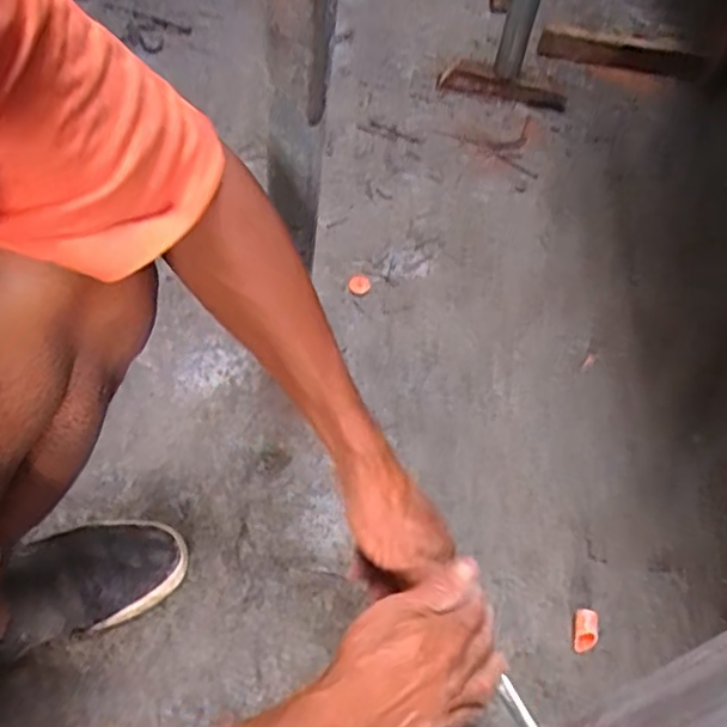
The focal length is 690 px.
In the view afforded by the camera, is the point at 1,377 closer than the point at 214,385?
Yes

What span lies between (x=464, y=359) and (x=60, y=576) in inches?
19.42

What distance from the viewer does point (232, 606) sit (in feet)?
2.130

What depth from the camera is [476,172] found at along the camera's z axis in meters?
1.063

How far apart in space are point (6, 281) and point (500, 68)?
43.09 inches

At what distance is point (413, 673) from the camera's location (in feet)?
1.422

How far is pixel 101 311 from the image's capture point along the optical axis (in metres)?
0.399

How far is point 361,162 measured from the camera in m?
1.052

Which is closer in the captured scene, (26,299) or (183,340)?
(26,299)

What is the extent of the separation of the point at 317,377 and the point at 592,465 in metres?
0.423

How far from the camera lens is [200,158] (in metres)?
0.397

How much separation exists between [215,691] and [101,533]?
0.577 ft

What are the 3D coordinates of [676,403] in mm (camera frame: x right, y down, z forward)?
(383, 49, 841)

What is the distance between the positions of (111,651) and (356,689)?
30.2cm

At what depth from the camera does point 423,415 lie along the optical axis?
80.3 cm

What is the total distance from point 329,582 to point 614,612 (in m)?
0.280

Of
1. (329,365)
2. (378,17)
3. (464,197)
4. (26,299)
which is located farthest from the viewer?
(378,17)

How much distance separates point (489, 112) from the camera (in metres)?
1.163

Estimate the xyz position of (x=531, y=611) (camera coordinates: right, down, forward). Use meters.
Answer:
(0.163, 0.240, 0.666)

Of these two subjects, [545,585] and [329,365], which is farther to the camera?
[545,585]

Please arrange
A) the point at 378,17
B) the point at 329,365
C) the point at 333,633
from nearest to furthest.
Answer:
1. the point at 329,365
2. the point at 333,633
3. the point at 378,17

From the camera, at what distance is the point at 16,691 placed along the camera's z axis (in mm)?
593

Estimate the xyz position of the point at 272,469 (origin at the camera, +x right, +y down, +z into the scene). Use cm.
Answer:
(-9.8, 11.3, 73.4)
